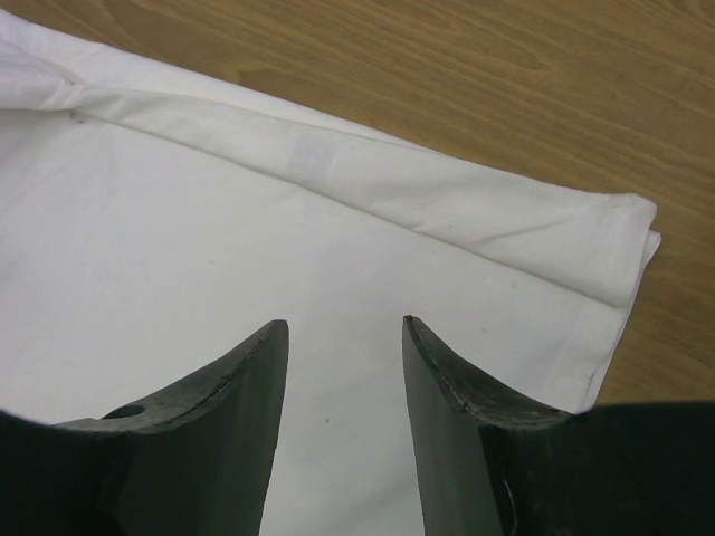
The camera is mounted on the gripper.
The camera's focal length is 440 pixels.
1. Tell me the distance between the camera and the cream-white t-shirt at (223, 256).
around 29.7 cm
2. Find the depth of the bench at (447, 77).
around 29.0 cm
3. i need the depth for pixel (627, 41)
around 26.8 cm
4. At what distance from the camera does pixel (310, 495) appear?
around 25.2 cm
